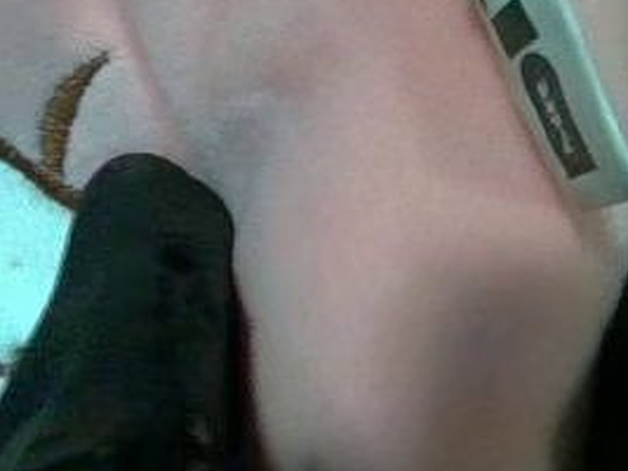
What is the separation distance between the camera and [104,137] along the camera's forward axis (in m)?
0.093

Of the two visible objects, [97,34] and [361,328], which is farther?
[97,34]

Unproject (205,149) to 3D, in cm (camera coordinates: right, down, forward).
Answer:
(-0.9, -0.7, 8.3)

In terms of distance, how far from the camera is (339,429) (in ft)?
0.224

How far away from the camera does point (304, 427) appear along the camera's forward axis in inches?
2.75

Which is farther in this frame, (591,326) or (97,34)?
(97,34)

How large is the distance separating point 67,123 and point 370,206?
1.66 inches

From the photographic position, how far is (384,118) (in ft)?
0.217

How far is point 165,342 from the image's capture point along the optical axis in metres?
0.064

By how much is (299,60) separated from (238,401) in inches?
1.02

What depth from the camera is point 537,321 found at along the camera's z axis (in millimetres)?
65

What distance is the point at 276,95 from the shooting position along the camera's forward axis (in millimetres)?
73

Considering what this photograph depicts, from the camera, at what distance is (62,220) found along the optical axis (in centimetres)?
10.3

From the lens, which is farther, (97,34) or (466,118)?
(97,34)

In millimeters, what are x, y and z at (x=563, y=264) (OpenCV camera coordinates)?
(17, 2, 65)

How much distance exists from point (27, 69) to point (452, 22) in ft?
0.163

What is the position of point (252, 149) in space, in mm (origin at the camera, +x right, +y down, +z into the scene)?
(-5, -7, 76)

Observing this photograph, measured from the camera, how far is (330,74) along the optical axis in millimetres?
69

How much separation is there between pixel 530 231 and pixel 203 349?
0.023 m
